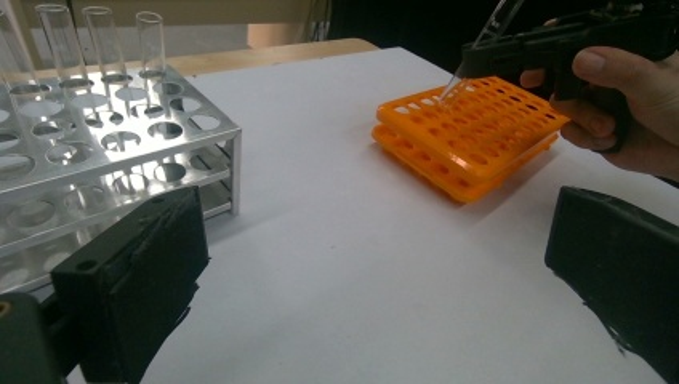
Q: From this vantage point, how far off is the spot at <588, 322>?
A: Maybe 0.249 metres.
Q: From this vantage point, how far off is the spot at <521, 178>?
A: Maybe 0.384 metres.
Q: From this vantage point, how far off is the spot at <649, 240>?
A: Maybe 0.068 metres.
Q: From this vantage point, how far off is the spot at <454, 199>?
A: Maybe 0.330 metres.
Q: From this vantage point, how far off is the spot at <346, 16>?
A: Maybe 1.432 metres.
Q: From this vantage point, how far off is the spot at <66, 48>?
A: Maybe 0.204 metres.
